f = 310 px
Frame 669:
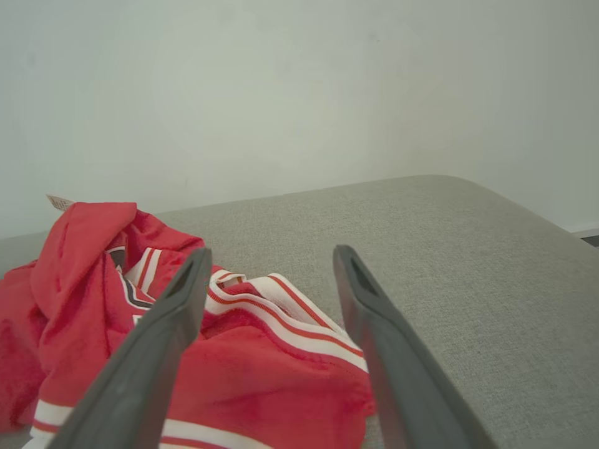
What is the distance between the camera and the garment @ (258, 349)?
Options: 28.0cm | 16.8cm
16.8cm
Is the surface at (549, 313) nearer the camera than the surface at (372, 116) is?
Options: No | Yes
Yes
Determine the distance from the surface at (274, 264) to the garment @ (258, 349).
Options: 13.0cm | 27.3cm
13.0cm
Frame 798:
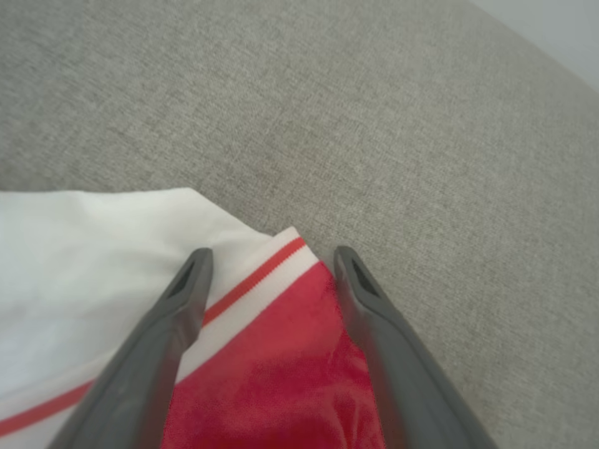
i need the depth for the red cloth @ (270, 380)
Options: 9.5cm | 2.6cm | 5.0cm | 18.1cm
9.5cm
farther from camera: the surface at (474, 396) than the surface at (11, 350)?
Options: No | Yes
Yes
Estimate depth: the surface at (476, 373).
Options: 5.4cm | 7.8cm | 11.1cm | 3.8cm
11.1cm
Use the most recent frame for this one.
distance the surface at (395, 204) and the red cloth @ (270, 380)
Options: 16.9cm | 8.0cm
8.0cm
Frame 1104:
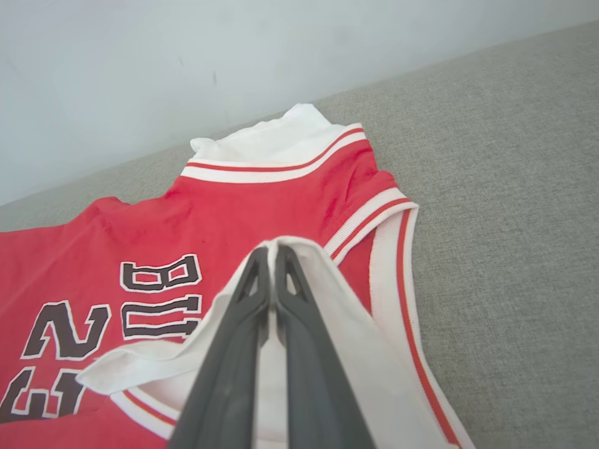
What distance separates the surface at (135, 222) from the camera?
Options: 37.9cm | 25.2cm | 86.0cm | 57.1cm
25.2cm
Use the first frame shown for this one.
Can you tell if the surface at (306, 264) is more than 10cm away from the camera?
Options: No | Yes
Yes
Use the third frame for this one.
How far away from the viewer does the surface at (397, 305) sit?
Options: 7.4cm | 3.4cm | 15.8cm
15.8cm
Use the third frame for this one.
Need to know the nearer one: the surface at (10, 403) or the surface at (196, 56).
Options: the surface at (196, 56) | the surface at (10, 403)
the surface at (10, 403)
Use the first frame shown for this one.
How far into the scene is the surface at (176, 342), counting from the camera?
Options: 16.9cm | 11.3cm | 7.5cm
7.5cm
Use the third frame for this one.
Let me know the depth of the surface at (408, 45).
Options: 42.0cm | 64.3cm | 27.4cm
42.0cm
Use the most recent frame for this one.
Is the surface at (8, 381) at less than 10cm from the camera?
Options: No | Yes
No
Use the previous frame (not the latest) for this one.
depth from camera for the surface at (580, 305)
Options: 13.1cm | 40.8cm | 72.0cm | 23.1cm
13.1cm
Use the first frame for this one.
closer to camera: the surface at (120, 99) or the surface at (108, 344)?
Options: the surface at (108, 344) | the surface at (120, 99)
the surface at (108, 344)
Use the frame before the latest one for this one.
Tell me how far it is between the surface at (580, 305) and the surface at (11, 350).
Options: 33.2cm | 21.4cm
21.4cm
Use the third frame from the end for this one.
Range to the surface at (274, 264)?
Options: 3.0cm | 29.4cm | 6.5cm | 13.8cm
29.4cm
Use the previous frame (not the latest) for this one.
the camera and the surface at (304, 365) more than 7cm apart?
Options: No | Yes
Yes
